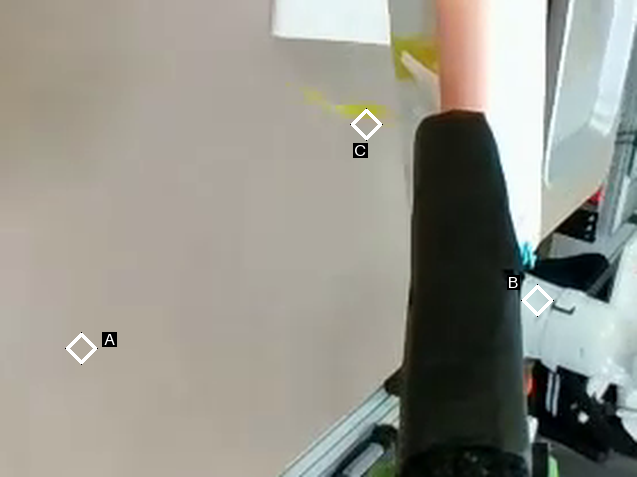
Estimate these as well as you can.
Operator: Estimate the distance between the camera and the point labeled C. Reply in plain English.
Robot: I'd estimate 56.2cm.
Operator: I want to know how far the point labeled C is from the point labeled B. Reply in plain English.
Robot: Straight line: 67.3cm.
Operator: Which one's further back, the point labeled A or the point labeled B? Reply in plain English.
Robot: It would be the point labeled B.
